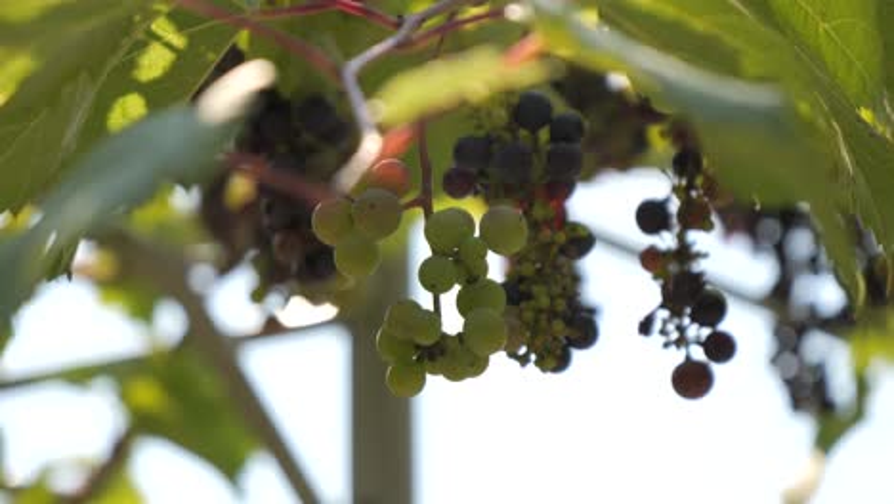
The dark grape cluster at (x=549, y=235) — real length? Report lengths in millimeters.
I'd guess 104 mm.
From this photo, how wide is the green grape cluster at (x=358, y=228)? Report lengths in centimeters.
Maybe 3.2 cm.
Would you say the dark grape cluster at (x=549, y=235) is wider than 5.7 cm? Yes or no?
no
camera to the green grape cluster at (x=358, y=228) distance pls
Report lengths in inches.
It's 37.9 in away.
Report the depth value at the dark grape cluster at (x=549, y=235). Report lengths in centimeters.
I'd estimate 101.8 cm.
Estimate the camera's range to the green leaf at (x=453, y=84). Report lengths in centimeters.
Close to 76.2 cm.
